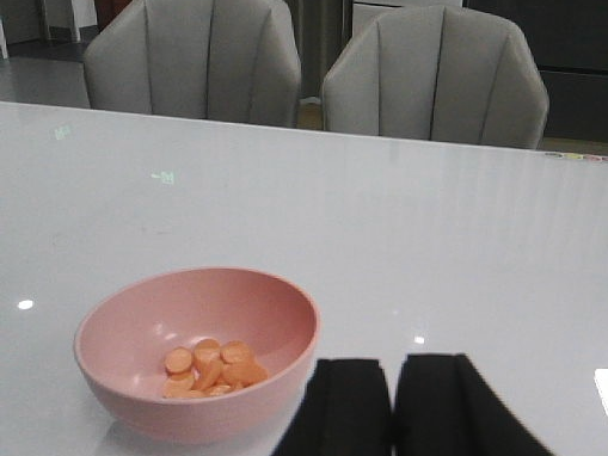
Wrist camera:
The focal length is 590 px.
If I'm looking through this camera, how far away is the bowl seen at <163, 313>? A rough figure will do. 38 centimetres
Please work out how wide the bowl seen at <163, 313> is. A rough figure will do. 12 centimetres
